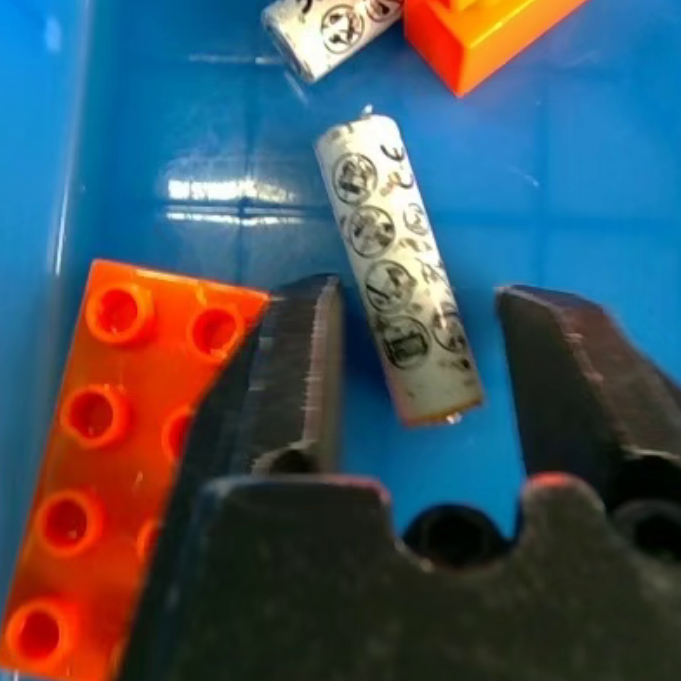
<question>I'd like to know the width of the grey-silver battery seen at (396, 297). Give it in centimeters.</question>
<answer>1.4 cm.</answer>
<question>Tell me the distance between the camera and the grey-silver battery seen at (396, 297). Give it in centimeters.</question>
<answer>10.6 cm.</answer>
<question>Please estimate the real-world length of the grey-silver battery seen at (396, 297), taking its longest visible dimension. Give it in centimeters.</question>
<answer>4.9 cm.</answer>
